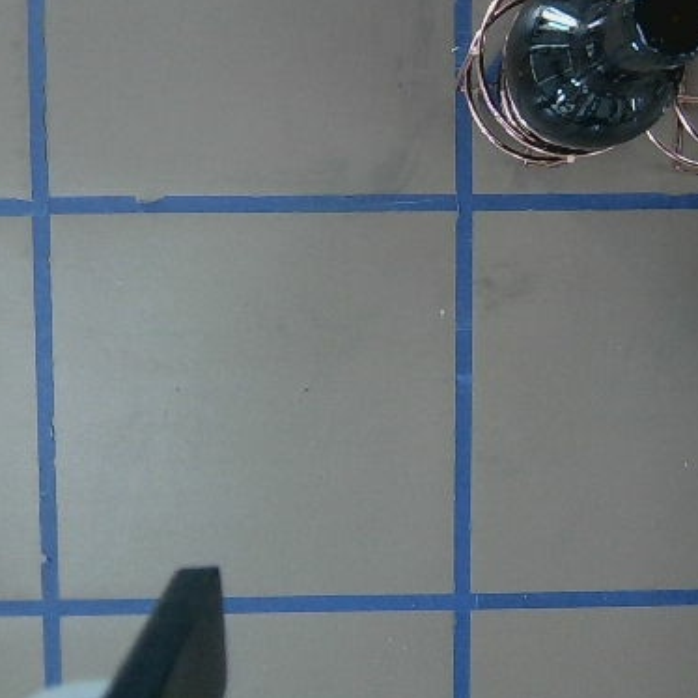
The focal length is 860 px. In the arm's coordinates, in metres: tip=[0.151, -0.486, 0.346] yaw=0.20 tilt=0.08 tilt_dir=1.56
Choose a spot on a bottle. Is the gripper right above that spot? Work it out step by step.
Bottle: pixel (601, 45)
Going straight down, the gripper lands at: (430, 353)
Error right in the image ≈ 0.055 m
Error up in the image ≈ 0.130 m
Image right, in the arm's axes = (cos(yaw), sin(yaw)) = (cos(0.20), sin(0.20)) = (0.980, 0.199)
Image up, in the arm's axes = (-sin(yaw), cos(yaw)) = (-0.199, 0.980)
Move = error right × image right + error up × image up = 0.055 × (0.980, 0.199) + 0.130 × (-0.199, 0.980) = (0.028, 0.138) m
Goal = tip + move = (0.151, -0.486) + (0.028, 0.138) = (0.179, -0.348) m
Distance to move = √(0.028² + 0.138²) = 0.141 m
Lined up (within 0.02 m)? 0.141 ≥ 0.02, so no
